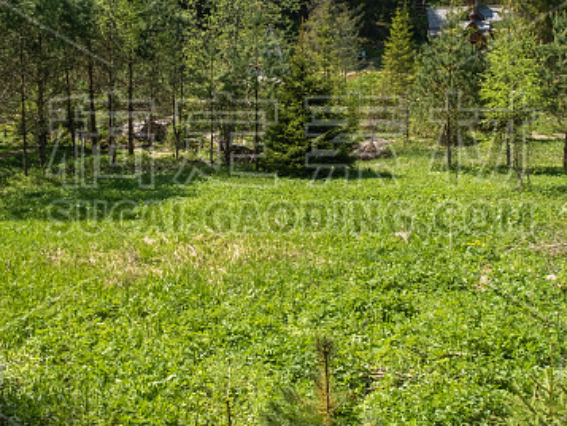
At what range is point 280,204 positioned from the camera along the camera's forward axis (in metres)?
24.3

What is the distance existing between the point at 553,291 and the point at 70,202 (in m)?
18.0

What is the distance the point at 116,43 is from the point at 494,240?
25.6m

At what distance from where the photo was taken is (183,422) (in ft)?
29.4

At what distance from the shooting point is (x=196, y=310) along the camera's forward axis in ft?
43.6

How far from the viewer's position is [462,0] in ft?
172

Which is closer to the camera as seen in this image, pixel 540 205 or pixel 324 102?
pixel 540 205

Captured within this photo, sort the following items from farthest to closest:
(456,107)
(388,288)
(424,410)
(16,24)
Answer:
(456,107)
(16,24)
(388,288)
(424,410)

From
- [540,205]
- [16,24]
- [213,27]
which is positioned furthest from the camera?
[213,27]

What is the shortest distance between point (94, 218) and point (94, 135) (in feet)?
49.3

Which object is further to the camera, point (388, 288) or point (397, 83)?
point (397, 83)

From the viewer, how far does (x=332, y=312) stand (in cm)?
1273

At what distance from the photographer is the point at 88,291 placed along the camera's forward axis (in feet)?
47.7

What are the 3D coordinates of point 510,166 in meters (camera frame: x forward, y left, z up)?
(32.82, -10.71, 2.25)

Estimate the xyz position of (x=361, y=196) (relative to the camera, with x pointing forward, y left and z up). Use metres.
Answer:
(26.05, -2.90, 0.66)

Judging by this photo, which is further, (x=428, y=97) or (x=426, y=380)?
(x=428, y=97)

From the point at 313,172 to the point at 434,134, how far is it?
9.80 metres

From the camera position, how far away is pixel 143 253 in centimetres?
1743

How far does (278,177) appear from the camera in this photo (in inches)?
1315

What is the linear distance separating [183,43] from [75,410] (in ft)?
106

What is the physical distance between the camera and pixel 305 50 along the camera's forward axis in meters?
41.7

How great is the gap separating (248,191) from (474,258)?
517 inches

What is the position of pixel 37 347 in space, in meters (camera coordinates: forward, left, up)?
(12.06, 4.19, -2.26)
